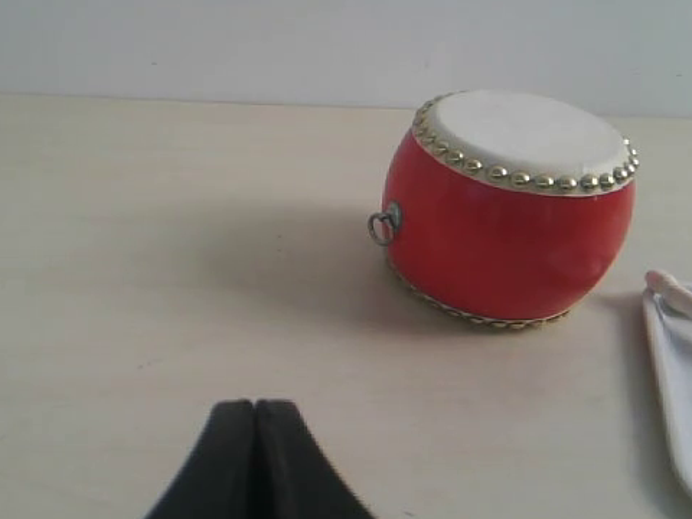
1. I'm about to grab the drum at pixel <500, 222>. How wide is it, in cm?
13.3 centimetres
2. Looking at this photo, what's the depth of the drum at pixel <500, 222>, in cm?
37.1 centimetres
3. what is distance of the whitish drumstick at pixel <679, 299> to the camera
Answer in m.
0.427 metres
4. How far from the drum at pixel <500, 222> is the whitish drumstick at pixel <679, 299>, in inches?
5.6 inches
